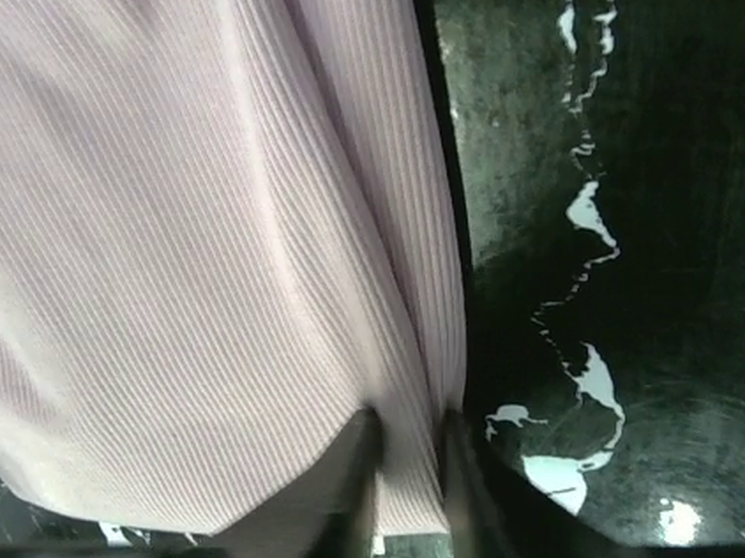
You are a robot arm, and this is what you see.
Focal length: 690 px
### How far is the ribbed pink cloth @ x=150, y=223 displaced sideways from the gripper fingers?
Left by 5.1 centimetres

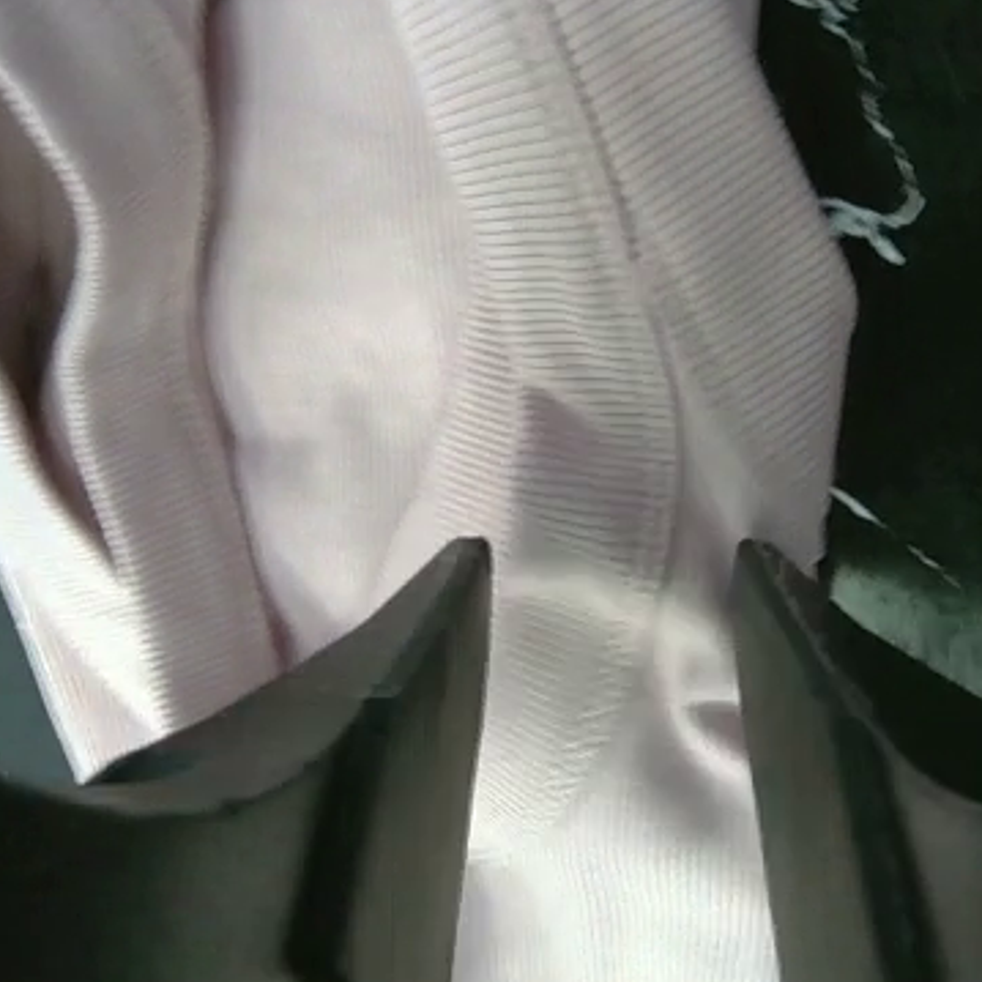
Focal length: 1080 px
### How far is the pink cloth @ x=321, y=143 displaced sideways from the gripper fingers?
Left by 4.2 centimetres

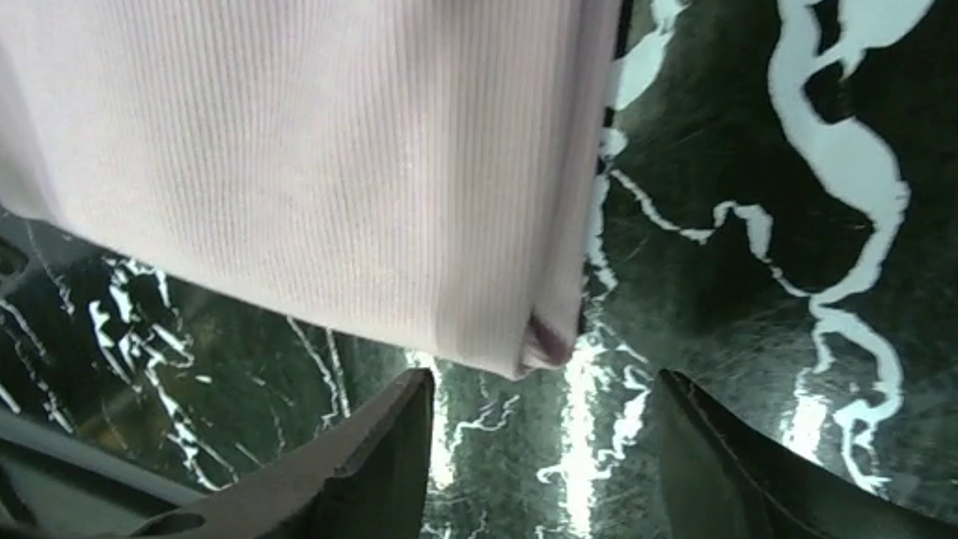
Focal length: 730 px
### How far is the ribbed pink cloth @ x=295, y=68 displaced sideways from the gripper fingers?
Left by 4.6 centimetres

